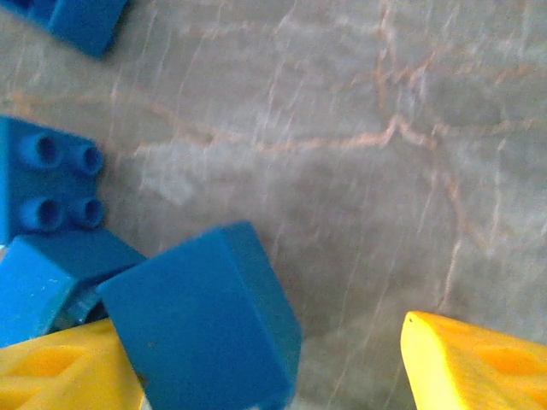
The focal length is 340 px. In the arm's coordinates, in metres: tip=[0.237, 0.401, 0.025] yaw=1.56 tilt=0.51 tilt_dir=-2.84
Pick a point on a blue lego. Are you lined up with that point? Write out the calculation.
Blue lego: at (202, 315)
Where the gripper would land: (278, 327)
Error right in the image ≈ -0.012 m
Error up in the image ≈ 0.010 m
Image right, in the arm's axes = (cos(yaw), sin(yaw)) = (cos(1.56), sin(1.56)) = (0.011, 1.000)
Image up, in the arm's axes = (-sin(yaw), cos(yaw)) = (-1.000, 0.011)
Move = error right · image right + error up · image up = -0.012 · (0.011, 1.000) + 0.010 · (-1.000, 0.011) = (-0.010, -0.012) m
New position = tip + move = (0.237, 0.401) + (-0.010, -0.012) = (0.227, 0.389) m
Distance to move = √((-0.010)² + (-0.012)²) = 0.016 m
Lined up (within 0.02 m)? 0.016 < 0.02, so yes
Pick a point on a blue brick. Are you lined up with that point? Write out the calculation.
Blue brick: at (49, 166)
Where the gripper would land: (278, 327)
Error right in the image ≈ -0.059 m
Error up in the image ≈ 0.044 m
Image right, in the arm's axes = (cos(yaw), sin(yaw)) = (cos(1.56), sin(1.56)) = (0.011, 1.000)
Image up, in the arm's axes = (-sin(yaw), cos(yaw)) = (-1.000, 0.011)
Move = error right · image right + error up · image up = -0.059 · (0.011, 1.000) + 0.044 · (-1.000, 0.011) = (-0.045, -0.059) m
New position = tip + move = (0.237, 0.401) + (-0.045, -0.059) = (0.192, 0.342) m
Distance to move = √((-0.045)² + (-0.059)²) = 0.074 m
Lined up (within 0.02 m)? 0.074 ≥ 0.02, so no
